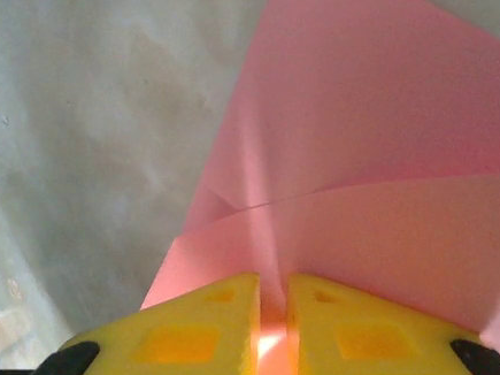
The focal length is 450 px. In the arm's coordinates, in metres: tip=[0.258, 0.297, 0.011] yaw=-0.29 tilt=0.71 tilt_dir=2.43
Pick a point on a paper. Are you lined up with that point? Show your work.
Paper: at (405, 132)
Going straight down, the gripper lands at: (281, 295)
Error right in the picture ≈ 0.024 m
Error up in the picture ≈ 0.038 m
Picture right, in the arm's axes = (cos(yaw), sin(yaw)) = (cos(-0.29), sin(-0.29)) = (0.958, -0.286)
Picture up, in the arm's axes = (-sin(yaw), cos(yaw)) = (0.286, 0.958)
Move = error right · picture right + error up · picture up = 0.024 · (0.958, -0.286) + 0.038 · (0.286, 0.958) = (0.034, 0.030) m
Target = tip + move = (0.258, 0.297) + (0.034, 0.030) = (0.292, 0.327) m
Distance to move = √(0.034² + 0.030²) = 0.045 m
Lined up (within 0.02 m)? 0.045 ≥ 0.02, so no
